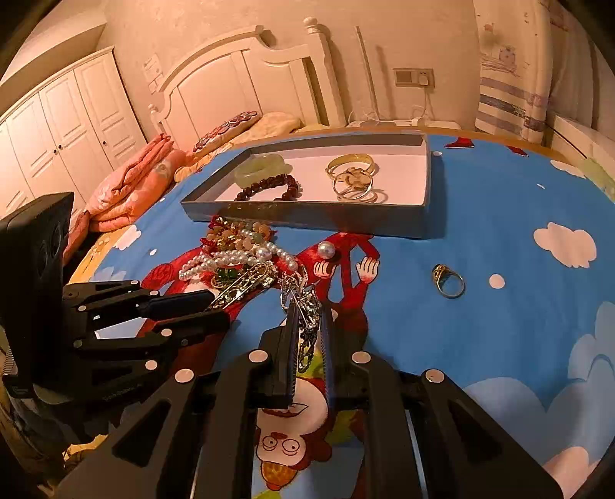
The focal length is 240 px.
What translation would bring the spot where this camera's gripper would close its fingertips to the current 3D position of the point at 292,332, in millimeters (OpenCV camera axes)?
(-8, -4, -36)

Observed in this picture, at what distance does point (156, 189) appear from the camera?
0.977 meters

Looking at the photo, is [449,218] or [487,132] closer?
[449,218]

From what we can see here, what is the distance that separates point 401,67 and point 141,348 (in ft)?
3.762

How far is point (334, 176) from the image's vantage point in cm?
27.1

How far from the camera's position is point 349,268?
174 millimetres

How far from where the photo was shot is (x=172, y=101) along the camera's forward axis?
1255 millimetres

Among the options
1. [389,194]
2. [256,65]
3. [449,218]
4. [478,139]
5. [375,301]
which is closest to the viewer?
[375,301]

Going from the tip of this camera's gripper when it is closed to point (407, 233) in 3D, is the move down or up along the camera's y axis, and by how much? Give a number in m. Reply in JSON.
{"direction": "up", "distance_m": 0.053}

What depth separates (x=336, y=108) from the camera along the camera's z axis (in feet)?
3.102

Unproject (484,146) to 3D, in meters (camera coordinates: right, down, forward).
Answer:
(0.265, -0.163, 0.259)

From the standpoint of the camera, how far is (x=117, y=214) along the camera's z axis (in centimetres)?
88.2

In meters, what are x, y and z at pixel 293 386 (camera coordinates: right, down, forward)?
(-0.005, 0.045, 0.071)

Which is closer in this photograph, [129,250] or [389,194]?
[389,194]

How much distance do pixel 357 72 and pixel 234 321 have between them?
111.1 cm

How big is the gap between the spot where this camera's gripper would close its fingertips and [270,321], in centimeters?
4.1

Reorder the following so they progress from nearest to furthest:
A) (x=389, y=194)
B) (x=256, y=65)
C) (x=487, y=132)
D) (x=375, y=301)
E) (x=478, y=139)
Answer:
(x=375, y=301) < (x=389, y=194) < (x=478, y=139) < (x=487, y=132) < (x=256, y=65)

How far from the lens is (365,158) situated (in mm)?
279

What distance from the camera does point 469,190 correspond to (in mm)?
200

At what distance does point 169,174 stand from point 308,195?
1.142 metres

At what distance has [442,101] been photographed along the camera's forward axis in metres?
0.739

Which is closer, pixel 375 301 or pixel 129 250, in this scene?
pixel 375 301

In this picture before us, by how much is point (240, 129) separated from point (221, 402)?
111.5 centimetres

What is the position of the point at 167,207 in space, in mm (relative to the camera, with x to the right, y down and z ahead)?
(-262, -85, 376)

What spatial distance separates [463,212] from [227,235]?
0.758 feet

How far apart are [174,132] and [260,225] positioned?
73.68 inches

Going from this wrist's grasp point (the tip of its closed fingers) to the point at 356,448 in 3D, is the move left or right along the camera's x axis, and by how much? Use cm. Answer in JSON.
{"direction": "right", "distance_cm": 2.2}
